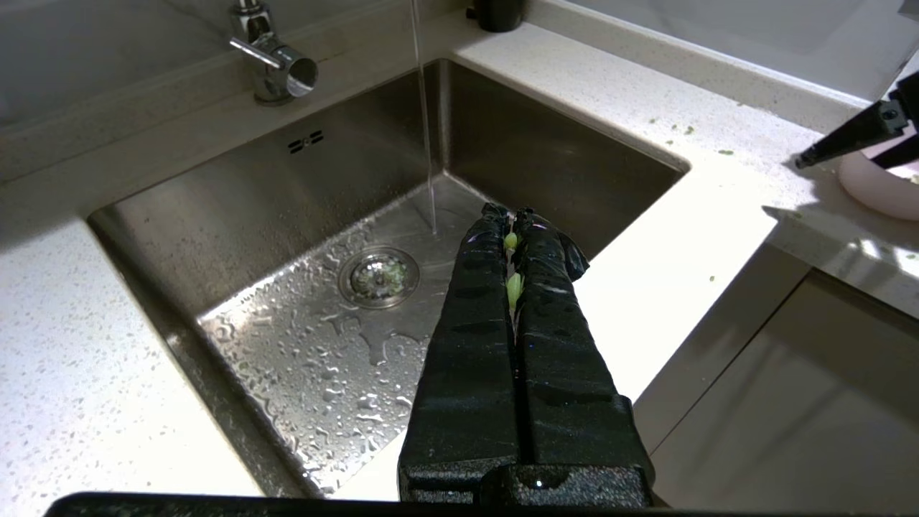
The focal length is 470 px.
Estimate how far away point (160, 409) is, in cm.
32.0
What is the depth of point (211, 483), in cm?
28.7
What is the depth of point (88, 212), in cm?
45.6
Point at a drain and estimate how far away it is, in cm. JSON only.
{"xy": [378, 277], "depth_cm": 66.6}
